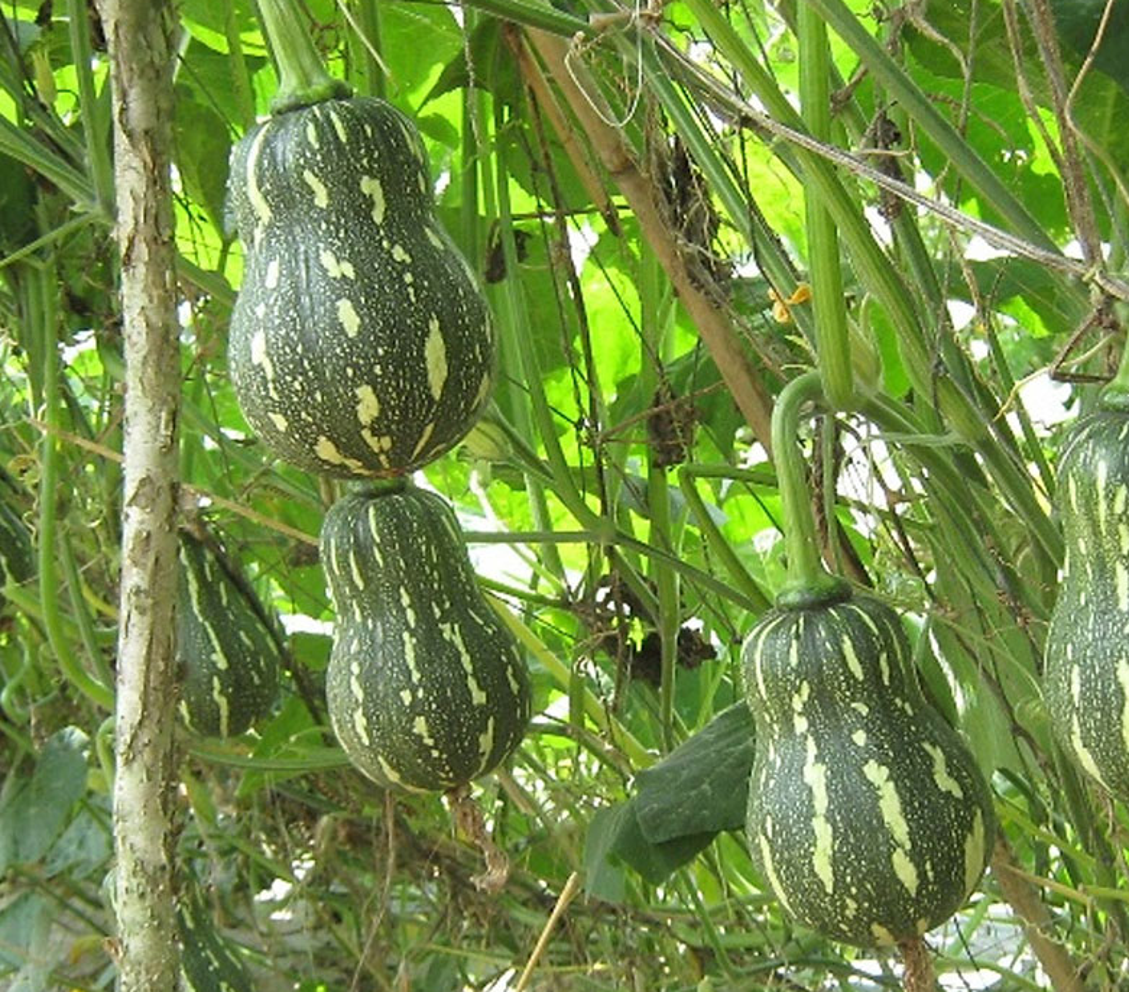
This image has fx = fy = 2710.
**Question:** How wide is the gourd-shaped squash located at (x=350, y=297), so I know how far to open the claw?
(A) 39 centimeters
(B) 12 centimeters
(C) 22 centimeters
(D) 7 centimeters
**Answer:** B

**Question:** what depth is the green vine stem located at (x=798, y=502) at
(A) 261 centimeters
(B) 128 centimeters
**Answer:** B

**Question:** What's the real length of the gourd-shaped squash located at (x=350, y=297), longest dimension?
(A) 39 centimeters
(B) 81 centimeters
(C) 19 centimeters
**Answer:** C

